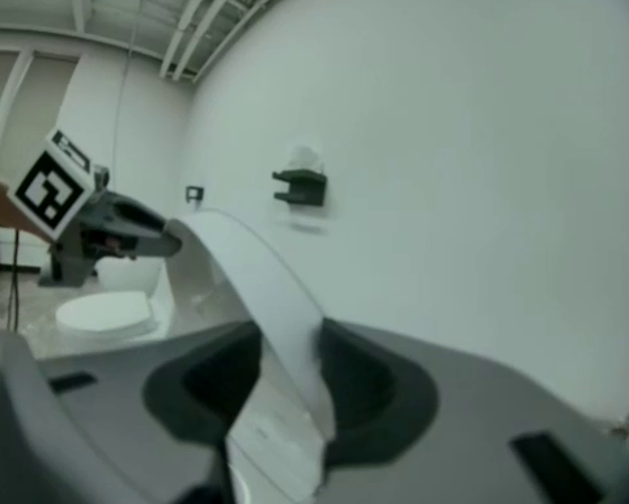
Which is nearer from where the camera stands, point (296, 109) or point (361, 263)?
point (361, 263)

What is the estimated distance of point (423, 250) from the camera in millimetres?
433

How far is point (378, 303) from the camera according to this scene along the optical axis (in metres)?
0.506

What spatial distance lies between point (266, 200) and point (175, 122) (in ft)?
7.264

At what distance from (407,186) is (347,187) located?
0.170 metres

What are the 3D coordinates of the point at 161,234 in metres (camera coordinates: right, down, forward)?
(-0.175, -0.015, 0.185)

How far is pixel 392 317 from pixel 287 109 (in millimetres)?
843

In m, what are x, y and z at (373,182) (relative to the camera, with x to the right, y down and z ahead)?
(0.160, -0.180, 0.497)

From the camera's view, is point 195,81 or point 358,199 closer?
point 358,199

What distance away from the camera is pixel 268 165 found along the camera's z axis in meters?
0.773

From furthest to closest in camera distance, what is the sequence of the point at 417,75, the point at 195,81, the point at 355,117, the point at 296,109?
the point at 195,81
the point at 296,109
the point at 355,117
the point at 417,75

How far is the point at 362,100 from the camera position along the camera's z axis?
0.484 metres

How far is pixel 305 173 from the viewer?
0.528 metres

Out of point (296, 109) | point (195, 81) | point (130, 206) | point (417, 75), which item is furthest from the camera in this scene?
point (195, 81)

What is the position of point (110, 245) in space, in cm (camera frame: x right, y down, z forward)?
(-19.9, 0.1, 13.5)

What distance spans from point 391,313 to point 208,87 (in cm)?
237.4

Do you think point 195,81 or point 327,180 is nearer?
point 327,180

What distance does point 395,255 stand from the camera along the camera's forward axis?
0.474m

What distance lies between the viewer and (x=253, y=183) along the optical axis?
0.851 metres

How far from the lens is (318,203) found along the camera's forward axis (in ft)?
1.997

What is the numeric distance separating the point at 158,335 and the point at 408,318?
93.6 centimetres

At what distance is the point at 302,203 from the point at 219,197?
731mm

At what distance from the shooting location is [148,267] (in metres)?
1.375
